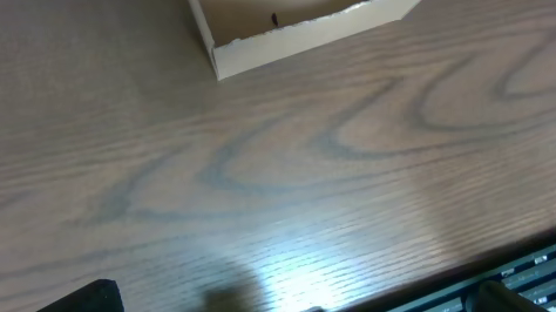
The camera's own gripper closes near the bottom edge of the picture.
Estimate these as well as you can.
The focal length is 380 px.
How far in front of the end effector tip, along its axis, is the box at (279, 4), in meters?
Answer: 0.323 m
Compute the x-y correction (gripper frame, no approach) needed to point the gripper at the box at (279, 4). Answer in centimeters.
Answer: left by 1.3 cm and up by 5.3 cm
